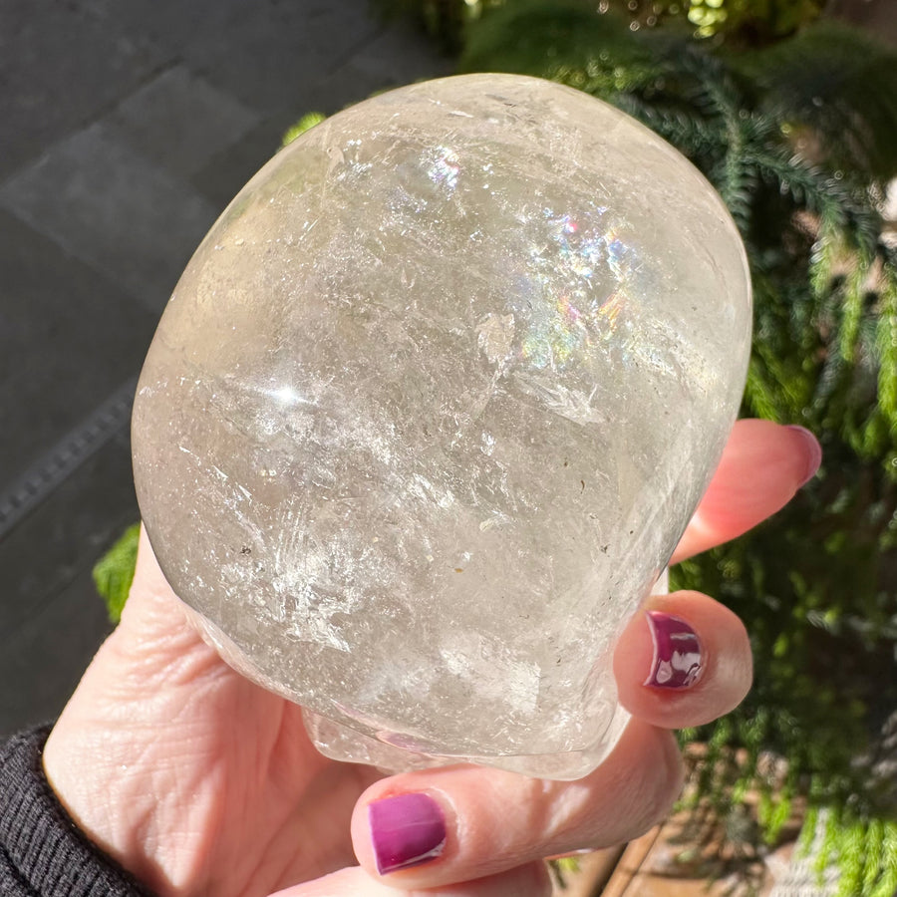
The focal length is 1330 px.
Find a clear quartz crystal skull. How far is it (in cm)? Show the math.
Location: (447, 419)
Edges: (342, 757), (546, 85)
Apparent size = √((546 - 342)² + (757 - 85)²) = 702 px
Physical size ≈ 10.0 cm
Distance = focal length × physical size / apparent size = 1330 × 10.0 / 702 = 18.9 cm
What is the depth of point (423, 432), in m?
0.184
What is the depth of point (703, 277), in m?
0.198
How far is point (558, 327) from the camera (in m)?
0.187
